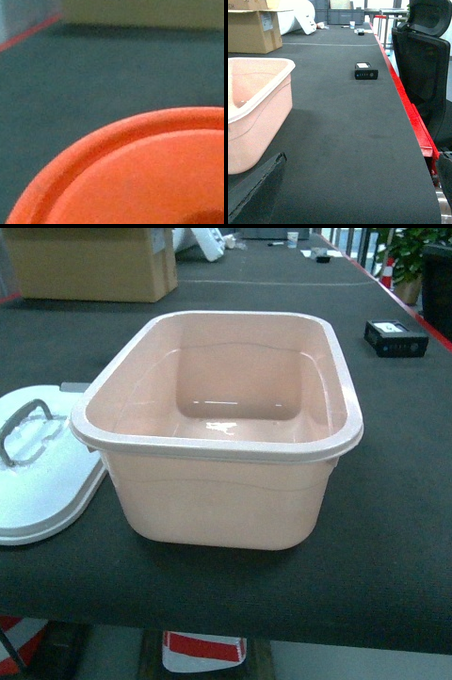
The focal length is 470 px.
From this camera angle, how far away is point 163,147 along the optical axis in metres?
0.07

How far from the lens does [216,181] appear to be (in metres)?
0.07

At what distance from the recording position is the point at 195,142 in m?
0.07

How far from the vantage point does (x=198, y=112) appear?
0.07 m

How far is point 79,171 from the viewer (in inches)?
2.89

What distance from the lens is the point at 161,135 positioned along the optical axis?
0.245 feet
